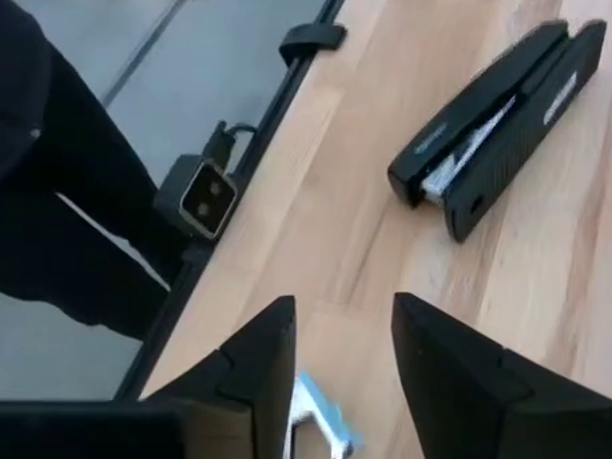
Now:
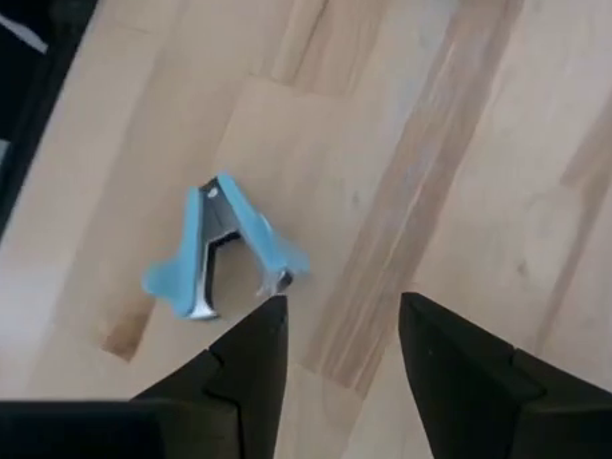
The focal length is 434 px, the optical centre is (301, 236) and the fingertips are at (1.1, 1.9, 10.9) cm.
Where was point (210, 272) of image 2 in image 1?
[292, 446]
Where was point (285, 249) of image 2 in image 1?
[346, 429]
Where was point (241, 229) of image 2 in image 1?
[315, 412]
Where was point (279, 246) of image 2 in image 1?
[342, 427]
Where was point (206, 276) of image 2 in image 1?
[291, 449]
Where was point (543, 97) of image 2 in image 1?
[515, 321]
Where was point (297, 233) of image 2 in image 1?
[354, 416]
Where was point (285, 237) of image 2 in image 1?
[345, 419]
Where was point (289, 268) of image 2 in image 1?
[351, 442]
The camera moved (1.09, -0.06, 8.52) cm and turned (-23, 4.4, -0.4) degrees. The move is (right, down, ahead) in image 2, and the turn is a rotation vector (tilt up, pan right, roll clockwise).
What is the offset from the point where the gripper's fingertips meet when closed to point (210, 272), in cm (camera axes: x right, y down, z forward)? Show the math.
Same point in image 1: (292, 446)
Lens distortion: small
With the camera's turn undone = (292, 446) rotated by (23, -4.4, 0.4) degrees = (260, 258)
Shift in x = 260 - 210 = 50 px
Pixels from centre = 260 - 301 = -41 px
Depth = (focal length · move right - pixels from centre · move ahead) / shift = (434 · 1.09 - (-41) · 8.52) / 50 = (473.06 - (-349.32)) / 50 = 822.38 / 50 = 16.4 cm
Right of the camera = (x - centre x) · depth / focal length = (210 - 301) · 16.4 / 434 = -3.4 cm
Down from the camera = (y - centre y) · depth / focal length = (272 - 236) · 16.4 / 434 = 1.4 cm
Offset = (right, down, depth) - fingertips = (-3.4, 1.4, 16.4) - (1.1, 1.9, 10.9) = (-4.5, -0.5, 5.5) cm
Between the fingers? no
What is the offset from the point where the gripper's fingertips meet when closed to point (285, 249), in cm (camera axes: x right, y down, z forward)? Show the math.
Same point in image 1: (346, 429)
Lens distortion: small
With the camera's turn undone = (346, 429) rotated by (23, -4.4, 0.4) degrees = (309, 243)
Shift in x = 309 - 285 = 24 px
Pixels from centre = 309 - 301 = 8 px
Depth = (focal length · move right - pixels from centre · move ahead) / shift = (434 · 1.09 - 8 · 8.52) / 24 = (473.06 - 68.16) / 24 = 404.9 / 24 = 16.9 cm
Right of the camera = (x - centre x) · depth / focal length = (285 - 301) · 16.9 / 434 = -0.6 cm
Down from the camera = (y - centre y) · depth / focal length = (249 - 236) · 16.9 / 434 = 0.5 cm
Offset = (right, down, depth) - fingertips = (-0.6, 0.5, 16.9) - (1.1, 1.9, 10.9) = (-1.7, -1.4, 6.0) cm
Between the fingers? no
